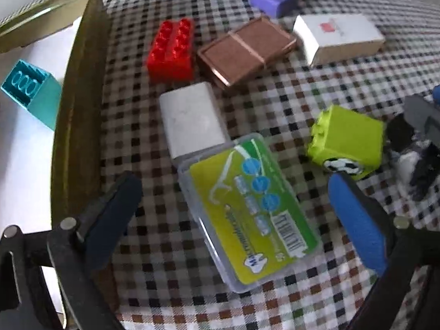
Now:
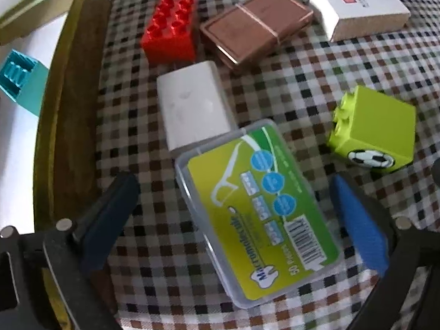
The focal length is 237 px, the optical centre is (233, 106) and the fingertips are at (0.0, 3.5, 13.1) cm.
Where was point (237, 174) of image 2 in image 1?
[231, 177]
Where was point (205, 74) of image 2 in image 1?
[202, 93]
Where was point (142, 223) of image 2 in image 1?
[144, 224]
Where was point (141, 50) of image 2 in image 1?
[142, 70]
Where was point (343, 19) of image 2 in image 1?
[323, 47]
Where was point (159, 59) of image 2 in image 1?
[161, 79]
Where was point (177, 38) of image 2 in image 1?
[178, 61]
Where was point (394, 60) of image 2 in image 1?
[367, 82]
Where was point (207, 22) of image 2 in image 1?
[202, 47]
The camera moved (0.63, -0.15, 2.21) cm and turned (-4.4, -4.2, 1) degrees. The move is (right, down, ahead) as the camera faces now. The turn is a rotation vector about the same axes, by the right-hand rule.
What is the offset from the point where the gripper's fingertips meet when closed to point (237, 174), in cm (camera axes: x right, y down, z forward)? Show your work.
Match in image 1: (231, 177)
Lens distortion: small
Without the rotation = (231, 177) rotated by (4.4, 4.2, -1) degrees = (249, 158)
Parallax in y = 158 - 174 = -16 px
Pixels from centre = 158 - 106 = 52 px
Depth = (focal length * move down - pixels from centre * move ahead) / parallax = (237 * (-0.15) - 52 * 2.21) / (-16) = (-35.55 - 114.92) / (-16) = -150.47 / (-16) = 9.4 cm
Right of the camera = (x - centre x) * depth / focal length = (237 - 233) * 9.4 / 237 = 0.2 cm
Down from the camera = (y - centre y) * depth / focal length = (174 - 106) * 9.4 / 237 = 2.7 cm
From the fingertips = (right, down, depth) - fingertips = (0.2, 2.7, 9.4) - (0.0, 3.5, 13.1) = (0.2, -0.8, -3.7) cm
Between the fingers? maybe
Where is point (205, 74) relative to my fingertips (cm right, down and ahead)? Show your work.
Match in image 1: (202, 93)
Lens distortion: small
Without the rotation = (202, 93) rotated by (4.4, 4.2, -1) degrees = (219, 75)
Parallax in x = 219 - 205 = 14 px
Pixels from centre = 219 - 233 = -14 px
Depth = (focal length * move right - pixels from centre * move ahead) / parallax = (237 * 0.63 - (-14) * 2.21) / 14 = (149.31 - (-30.94)) / 14 = 180.25 / 14 = 12.9 cm
Right of the camera = (x - centre x) * depth / focal length = (205 - 233) * 12.9 / 237 = -1.5 cm
Down from the camera = (y - centre y) * depth / focal length = (74 - 106) * 12.9 / 237 = -1.7 cm
From the fingertips = (right, down, depth) - fingertips = (-1.5, -1.7, 12.9) - (0.0, 3.5, 13.1) = (-1.5, -5.2, -0.2) cm
Between the fingers? no
